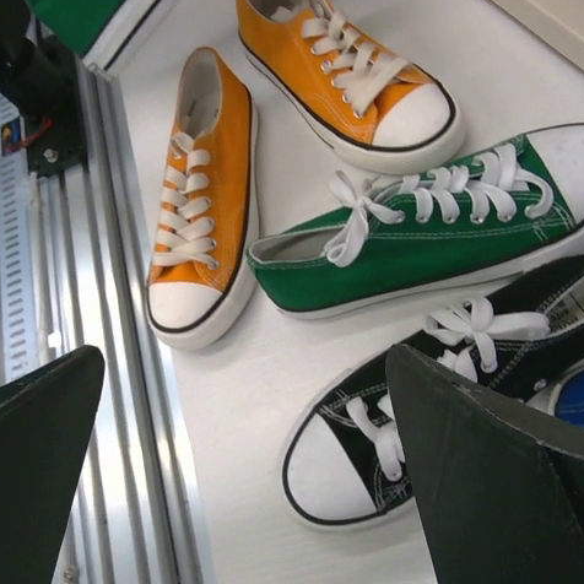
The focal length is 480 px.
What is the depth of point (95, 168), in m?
0.495
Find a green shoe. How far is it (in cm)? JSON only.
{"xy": [103, 28], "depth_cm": 32.0}
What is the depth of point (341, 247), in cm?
28.4
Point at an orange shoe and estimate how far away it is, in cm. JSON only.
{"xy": [390, 120], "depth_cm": 35.5}
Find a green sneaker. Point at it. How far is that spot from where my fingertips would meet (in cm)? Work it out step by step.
Where the fingertips would meet: at (242, 358), depth ≈ 14.9 cm
Green sneaker: at (513, 206), depth ≈ 30.0 cm
Forward = object depth - fingertip depth = 30.0 - 14.9 = 15.1 cm
Right of the fingertips ≈ 16.6 cm
Down from the fingertips ≈ -7.5 cm
Total distance = sqrt(forward^2 + right^2 + down^2) = sqrt(15.1^2 + 16.6^2 + (-7.5)^2) = 23.7 cm
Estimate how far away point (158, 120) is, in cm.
48.9
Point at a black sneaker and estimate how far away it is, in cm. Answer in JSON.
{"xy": [515, 339], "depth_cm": 25.7}
